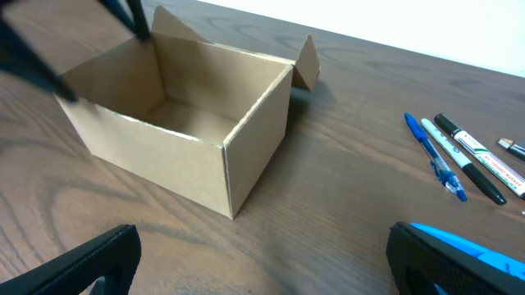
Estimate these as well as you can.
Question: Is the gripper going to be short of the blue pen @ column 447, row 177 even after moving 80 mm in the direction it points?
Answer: yes

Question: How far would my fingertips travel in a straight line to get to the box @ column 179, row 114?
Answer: around 304 mm

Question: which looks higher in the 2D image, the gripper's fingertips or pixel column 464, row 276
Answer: the gripper's fingertips

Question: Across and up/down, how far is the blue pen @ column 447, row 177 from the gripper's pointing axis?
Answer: 203 mm right and 79 mm down

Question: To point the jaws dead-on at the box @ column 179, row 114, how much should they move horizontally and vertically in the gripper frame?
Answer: 113 mm left and 41 mm down

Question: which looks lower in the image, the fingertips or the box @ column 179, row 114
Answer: the fingertips

